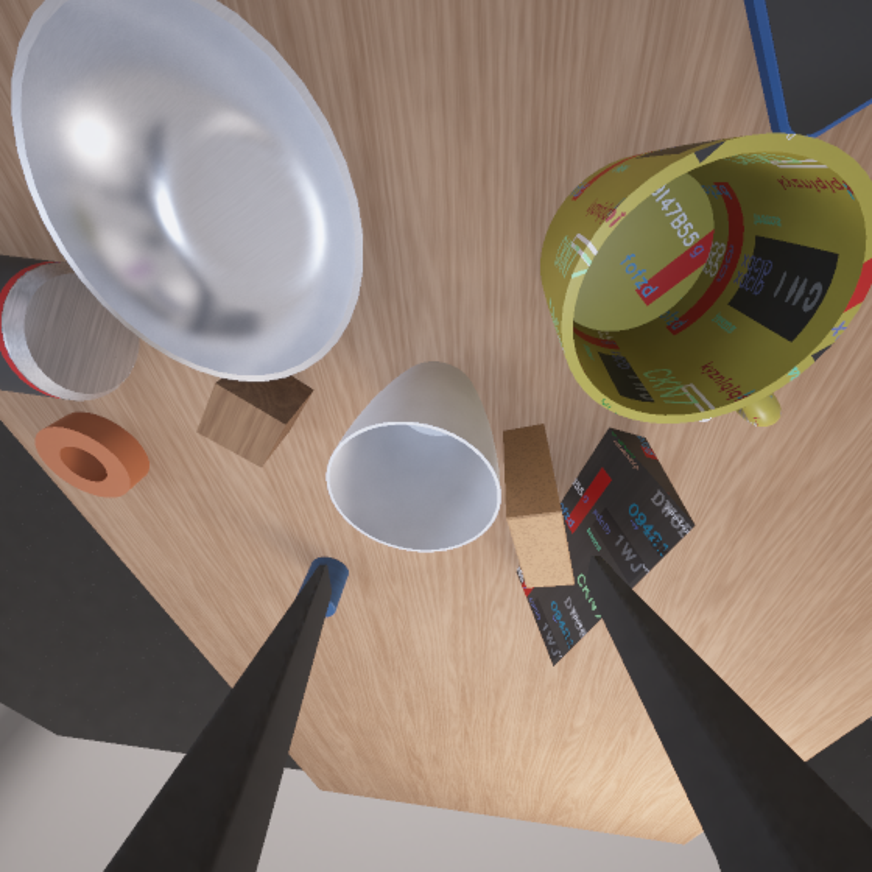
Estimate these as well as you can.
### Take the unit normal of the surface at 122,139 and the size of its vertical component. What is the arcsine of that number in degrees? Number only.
47

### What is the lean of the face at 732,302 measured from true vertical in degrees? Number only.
1

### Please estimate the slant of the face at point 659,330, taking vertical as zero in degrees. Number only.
2

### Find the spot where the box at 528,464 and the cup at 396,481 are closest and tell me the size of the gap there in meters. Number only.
0.009

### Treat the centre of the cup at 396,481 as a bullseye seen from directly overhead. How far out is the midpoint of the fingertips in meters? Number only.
0.028

